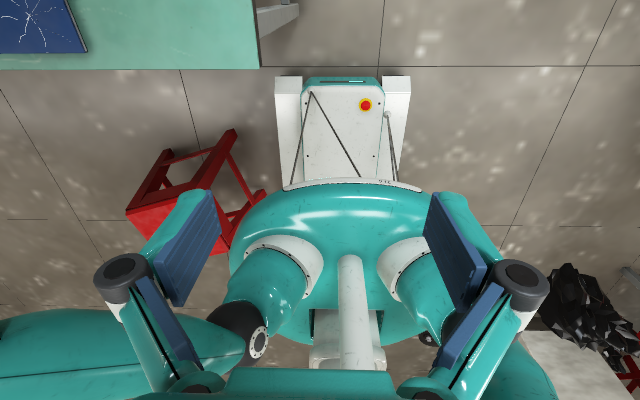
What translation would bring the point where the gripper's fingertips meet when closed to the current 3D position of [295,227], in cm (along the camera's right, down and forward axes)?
(-4.7, 4.7, 42.5)

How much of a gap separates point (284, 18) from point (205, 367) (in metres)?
0.756

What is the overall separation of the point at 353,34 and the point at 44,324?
117.7 centimetres

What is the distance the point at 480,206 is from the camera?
1529 mm

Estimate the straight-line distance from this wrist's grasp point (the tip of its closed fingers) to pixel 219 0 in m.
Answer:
0.390

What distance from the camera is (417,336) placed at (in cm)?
222.0

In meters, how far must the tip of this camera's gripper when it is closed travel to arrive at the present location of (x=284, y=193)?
0.441

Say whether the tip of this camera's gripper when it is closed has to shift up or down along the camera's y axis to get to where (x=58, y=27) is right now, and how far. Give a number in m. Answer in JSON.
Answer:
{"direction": "up", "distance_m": 0.241}

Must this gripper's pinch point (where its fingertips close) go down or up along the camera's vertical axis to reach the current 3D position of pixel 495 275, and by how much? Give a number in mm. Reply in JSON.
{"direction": "down", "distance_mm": 17}

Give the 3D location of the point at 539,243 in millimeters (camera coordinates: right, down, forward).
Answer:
(1240, 246, 1660)

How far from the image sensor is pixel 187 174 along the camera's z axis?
4.826 feet

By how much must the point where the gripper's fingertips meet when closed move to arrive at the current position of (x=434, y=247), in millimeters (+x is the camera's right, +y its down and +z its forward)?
(48, 15, -11)

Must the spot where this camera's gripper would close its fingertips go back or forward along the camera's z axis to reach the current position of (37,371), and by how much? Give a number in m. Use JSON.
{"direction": "forward", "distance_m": 0.093}

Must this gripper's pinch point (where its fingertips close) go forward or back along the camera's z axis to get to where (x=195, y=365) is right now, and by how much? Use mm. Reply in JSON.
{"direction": "back", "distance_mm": 61}

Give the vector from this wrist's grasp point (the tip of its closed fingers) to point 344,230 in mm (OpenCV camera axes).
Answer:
(46, 53, 427)

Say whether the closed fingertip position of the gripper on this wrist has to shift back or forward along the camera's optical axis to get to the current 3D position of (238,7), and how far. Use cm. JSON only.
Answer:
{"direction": "forward", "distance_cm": 25.4}

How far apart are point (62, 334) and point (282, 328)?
1.852 ft

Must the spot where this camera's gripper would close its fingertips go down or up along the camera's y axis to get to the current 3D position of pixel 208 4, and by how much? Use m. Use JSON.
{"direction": "up", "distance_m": 0.264}

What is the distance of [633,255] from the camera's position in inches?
66.57

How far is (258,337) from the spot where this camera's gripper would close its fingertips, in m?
0.393
